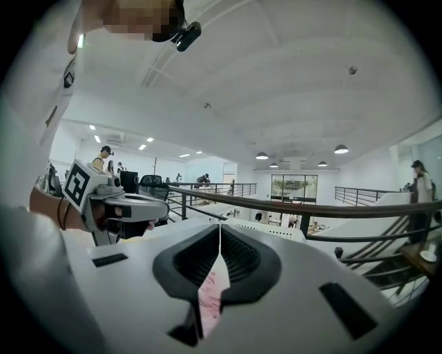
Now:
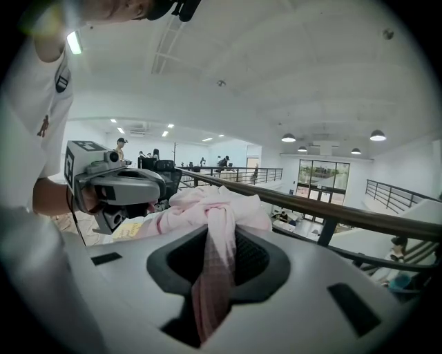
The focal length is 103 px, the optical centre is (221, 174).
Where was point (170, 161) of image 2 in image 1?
[157, 176]
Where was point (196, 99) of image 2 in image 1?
[180, 116]
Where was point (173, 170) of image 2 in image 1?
[160, 186]
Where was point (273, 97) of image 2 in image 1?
[249, 120]
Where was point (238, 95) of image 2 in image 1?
[218, 116]
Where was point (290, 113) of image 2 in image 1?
[263, 134]
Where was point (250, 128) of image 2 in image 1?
[227, 146]
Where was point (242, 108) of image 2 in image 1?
[221, 128]
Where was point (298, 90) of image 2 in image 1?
[272, 115]
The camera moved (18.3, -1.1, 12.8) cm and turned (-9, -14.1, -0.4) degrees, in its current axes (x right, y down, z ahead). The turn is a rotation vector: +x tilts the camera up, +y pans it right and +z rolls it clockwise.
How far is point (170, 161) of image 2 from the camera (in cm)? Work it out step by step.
In image 1: (157, 176)
Lens distortion: too large to triangulate
Estimated depth ≈ 142.6 cm
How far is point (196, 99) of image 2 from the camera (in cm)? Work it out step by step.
In image 1: (180, 116)
Lens distortion: too large to triangulate
Estimated depth ≈ 259.2 cm
